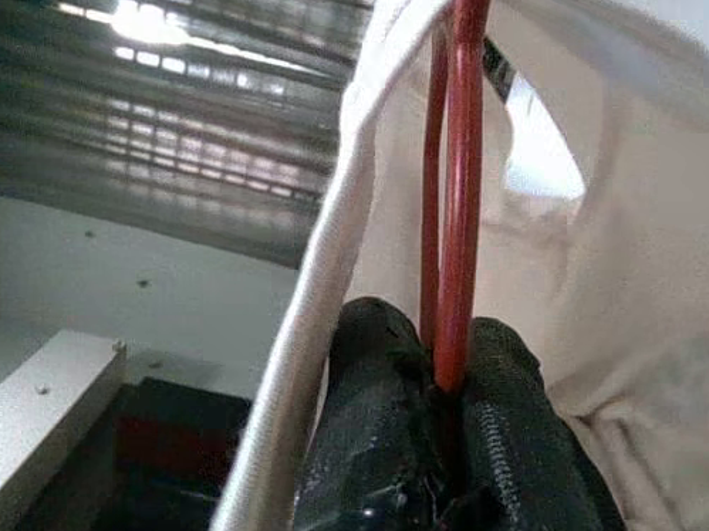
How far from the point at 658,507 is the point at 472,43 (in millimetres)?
185

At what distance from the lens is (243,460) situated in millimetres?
69

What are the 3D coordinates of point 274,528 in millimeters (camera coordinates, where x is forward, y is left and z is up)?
(69, 9, -32)

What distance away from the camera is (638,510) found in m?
0.192

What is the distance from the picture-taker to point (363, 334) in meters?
0.076

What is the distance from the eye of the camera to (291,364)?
7.3 centimetres

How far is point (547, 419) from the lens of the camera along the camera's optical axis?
0.064 metres

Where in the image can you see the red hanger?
(459, 165)

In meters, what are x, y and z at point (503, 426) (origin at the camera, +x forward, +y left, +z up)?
(0.062, -0.017, -0.018)

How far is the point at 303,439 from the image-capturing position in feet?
0.239

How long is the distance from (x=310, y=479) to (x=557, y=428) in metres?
0.029

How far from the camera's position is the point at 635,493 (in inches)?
7.70

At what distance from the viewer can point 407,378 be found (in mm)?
66

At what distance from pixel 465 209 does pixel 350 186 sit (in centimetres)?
1.9

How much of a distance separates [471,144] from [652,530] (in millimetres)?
181
